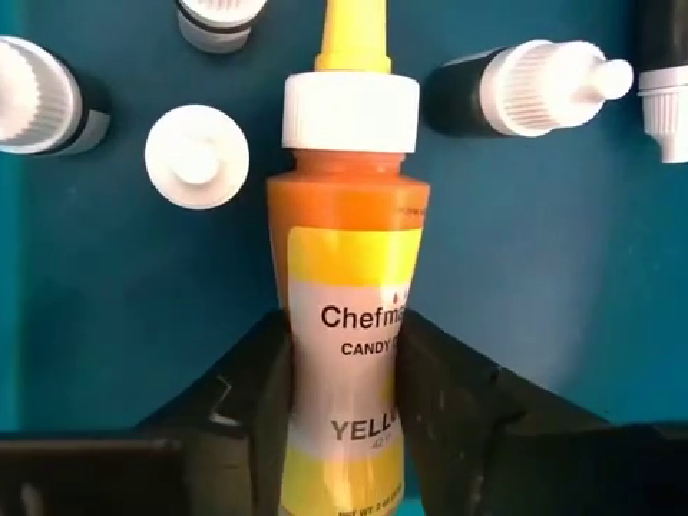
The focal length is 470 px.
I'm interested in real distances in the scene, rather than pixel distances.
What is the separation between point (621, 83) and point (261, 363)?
77 millimetres

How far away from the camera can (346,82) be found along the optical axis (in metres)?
0.080

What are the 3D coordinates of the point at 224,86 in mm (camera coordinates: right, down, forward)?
(-28, -40, 107)

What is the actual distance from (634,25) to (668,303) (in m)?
0.088

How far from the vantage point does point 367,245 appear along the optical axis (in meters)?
0.084

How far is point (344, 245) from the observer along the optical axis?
0.275ft

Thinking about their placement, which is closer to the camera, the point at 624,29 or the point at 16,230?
the point at 16,230

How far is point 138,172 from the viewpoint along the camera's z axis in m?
0.106

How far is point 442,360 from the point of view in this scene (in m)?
0.081

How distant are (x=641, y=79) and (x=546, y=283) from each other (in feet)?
0.200

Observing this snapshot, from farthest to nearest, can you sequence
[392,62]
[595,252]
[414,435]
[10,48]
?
[595,252], [392,62], [414,435], [10,48]

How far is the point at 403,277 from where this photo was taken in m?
0.092

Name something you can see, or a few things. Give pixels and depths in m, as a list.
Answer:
- yellow food coloring bottle [347, 287]: 0.086 m

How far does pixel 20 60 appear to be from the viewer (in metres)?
0.062

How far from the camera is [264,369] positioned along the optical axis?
75 mm

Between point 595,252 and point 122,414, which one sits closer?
point 122,414

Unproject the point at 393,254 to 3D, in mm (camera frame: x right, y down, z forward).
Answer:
(9, -1, 87)

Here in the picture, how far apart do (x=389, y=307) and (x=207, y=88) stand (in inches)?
2.55
